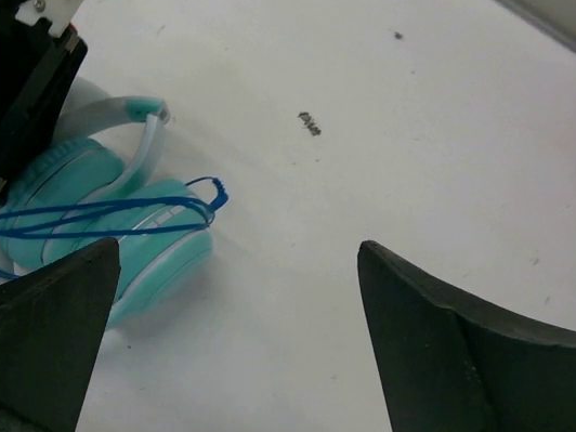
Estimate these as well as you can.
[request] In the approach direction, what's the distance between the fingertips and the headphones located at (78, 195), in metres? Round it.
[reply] 0.07 metres.
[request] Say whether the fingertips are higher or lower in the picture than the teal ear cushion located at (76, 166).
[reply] Lower.
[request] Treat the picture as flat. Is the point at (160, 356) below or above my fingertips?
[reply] Below.
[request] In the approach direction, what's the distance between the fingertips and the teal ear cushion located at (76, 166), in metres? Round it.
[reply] 0.09 metres.
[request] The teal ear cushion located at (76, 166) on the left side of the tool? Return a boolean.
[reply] True
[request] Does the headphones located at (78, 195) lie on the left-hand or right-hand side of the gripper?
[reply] Left.
